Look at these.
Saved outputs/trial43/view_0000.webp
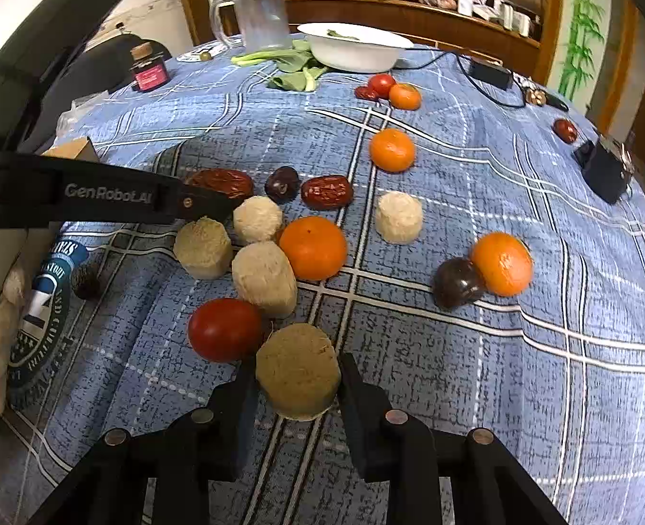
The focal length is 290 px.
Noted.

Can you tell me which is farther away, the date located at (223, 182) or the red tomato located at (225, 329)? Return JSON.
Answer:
{"value": "date"}
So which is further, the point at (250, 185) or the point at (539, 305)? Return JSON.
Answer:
{"value": "point at (250, 185)"}
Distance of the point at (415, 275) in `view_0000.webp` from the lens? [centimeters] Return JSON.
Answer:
{"value_cm": 15.2}
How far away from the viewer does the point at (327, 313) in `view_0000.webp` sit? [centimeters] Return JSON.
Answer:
{"value_cm": 14.1}
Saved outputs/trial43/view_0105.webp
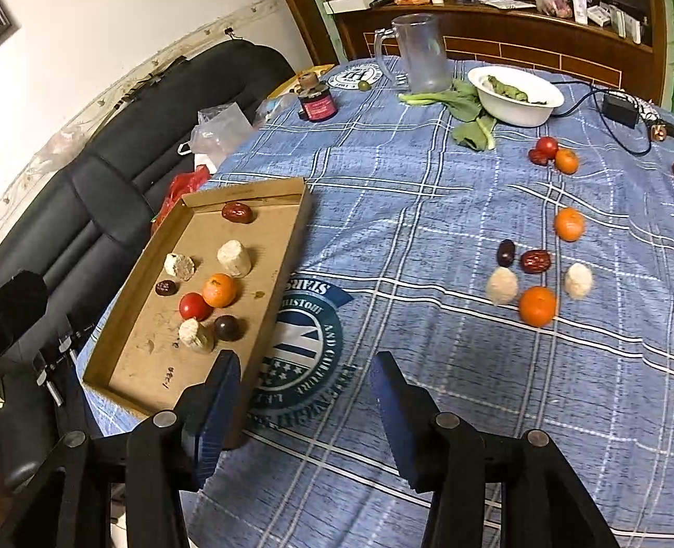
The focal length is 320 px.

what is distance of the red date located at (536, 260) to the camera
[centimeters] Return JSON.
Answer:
{"value_cm": 24.6}
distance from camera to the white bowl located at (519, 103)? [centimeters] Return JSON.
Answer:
{"value_cm": 31.9}
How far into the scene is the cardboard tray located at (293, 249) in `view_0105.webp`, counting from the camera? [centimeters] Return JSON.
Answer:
{"value_cm": 32.4}
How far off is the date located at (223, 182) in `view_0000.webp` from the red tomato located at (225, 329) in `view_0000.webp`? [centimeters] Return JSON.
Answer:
{"value_cm": 10.4}
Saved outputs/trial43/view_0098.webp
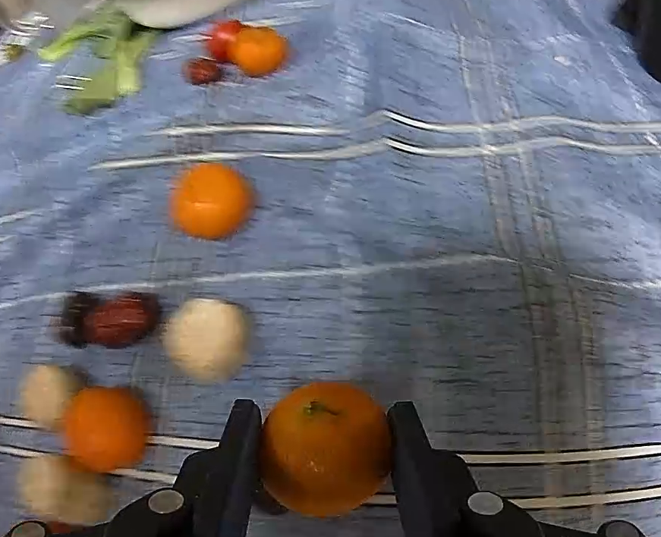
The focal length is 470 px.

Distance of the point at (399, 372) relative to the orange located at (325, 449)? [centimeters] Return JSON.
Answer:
{"value_cm": 5.6}
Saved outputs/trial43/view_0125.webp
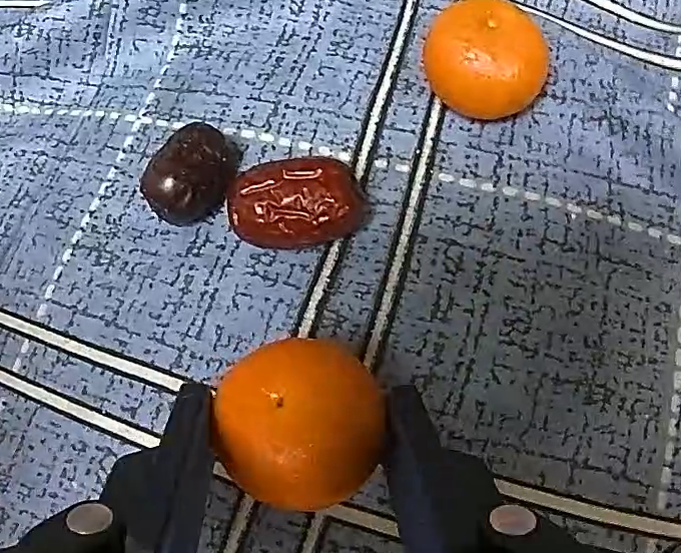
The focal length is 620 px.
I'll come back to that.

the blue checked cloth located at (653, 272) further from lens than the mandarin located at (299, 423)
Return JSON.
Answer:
{"value": true}
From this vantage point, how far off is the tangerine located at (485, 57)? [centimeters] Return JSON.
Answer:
{"value_cm": 14.2}
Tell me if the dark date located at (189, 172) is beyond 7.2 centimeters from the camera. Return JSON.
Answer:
{"value": true}
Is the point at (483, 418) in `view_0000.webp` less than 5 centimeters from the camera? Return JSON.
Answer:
{"value": false}
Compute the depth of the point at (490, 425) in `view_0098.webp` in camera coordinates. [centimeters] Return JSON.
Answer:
{"value_cm": 13.8}
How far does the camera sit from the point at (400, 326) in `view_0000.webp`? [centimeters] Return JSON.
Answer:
{"value_cm": 13.6}
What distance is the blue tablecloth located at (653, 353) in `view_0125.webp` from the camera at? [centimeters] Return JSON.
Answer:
{"value_cm": 12.8}
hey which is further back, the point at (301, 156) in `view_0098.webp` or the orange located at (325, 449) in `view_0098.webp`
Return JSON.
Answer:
{"value": "point at (301, 156) in `view_0098.webp`"}
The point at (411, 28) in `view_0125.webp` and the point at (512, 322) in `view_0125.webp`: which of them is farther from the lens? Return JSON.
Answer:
{"value": "point at (411, 28) in `view_0125.webp`"}
